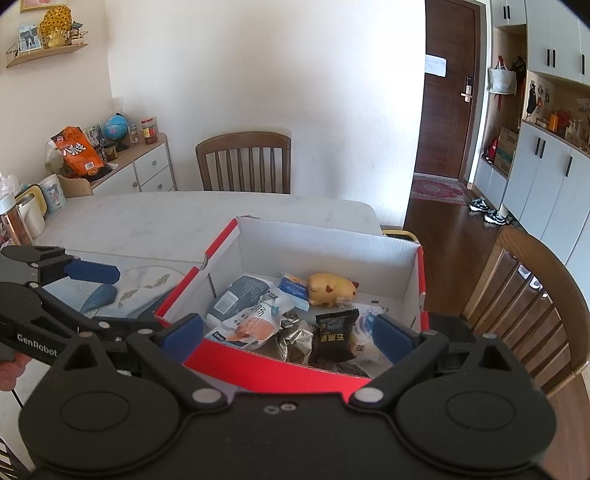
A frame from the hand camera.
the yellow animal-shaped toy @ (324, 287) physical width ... 1.8 in
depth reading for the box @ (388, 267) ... 15.2 in
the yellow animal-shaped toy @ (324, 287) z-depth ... 15.0 in
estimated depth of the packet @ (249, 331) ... 12.1 in
